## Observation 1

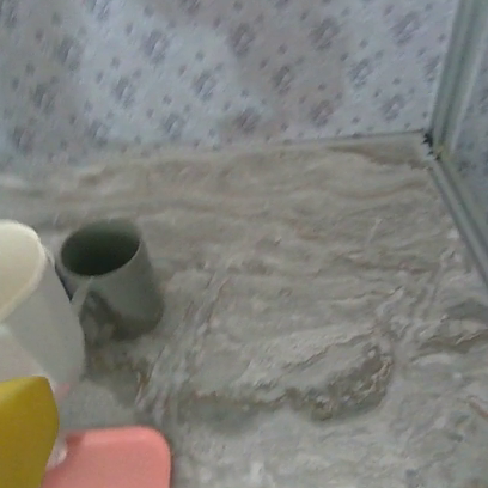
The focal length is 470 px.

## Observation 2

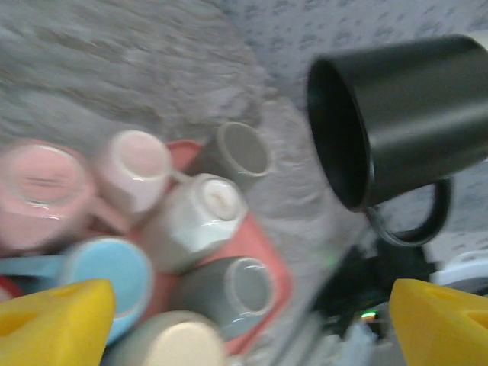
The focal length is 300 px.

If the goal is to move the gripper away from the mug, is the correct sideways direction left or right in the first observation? right
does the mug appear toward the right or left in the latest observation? right
